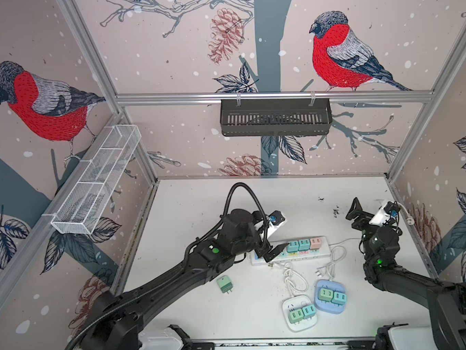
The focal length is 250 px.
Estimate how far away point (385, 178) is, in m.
1.24
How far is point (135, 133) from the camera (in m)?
0.90
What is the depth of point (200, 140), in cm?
112.6
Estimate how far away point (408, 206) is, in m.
1.13
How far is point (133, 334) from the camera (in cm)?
40.6
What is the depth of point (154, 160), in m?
1.21
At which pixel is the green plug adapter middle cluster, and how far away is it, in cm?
(295, 316), 75.5 cm
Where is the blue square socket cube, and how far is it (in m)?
(321, 306), 0.820 m
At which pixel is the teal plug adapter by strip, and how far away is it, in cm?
(340, 298), 78.7 cm
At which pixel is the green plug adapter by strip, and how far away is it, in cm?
(325, 294), 79.7 cm
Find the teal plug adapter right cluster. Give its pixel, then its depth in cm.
(309, 311), 76.3 cm
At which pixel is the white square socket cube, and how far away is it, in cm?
(299, 313), 75.9 cm
